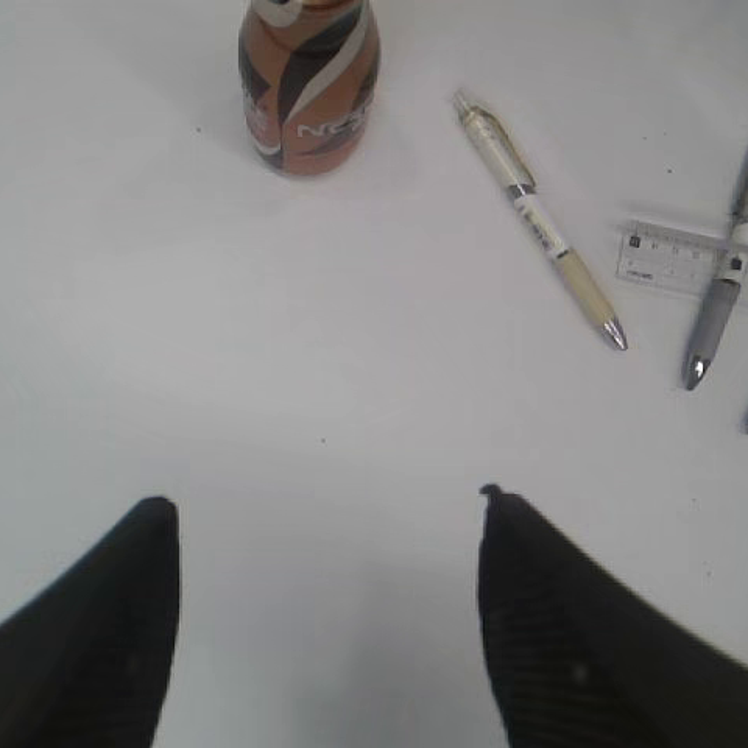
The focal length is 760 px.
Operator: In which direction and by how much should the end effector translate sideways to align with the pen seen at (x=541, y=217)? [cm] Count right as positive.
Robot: 10.4
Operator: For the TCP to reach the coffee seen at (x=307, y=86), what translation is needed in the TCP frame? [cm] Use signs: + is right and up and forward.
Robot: (-0.7, 6.1, 20.0)
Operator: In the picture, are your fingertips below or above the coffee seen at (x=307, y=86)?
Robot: Below.
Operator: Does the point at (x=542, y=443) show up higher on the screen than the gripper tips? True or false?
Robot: True.
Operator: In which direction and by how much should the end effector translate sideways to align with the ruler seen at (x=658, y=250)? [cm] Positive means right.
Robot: 16.3
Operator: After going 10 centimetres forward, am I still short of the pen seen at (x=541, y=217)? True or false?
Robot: True.
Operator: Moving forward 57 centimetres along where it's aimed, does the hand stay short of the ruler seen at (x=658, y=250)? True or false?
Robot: False.
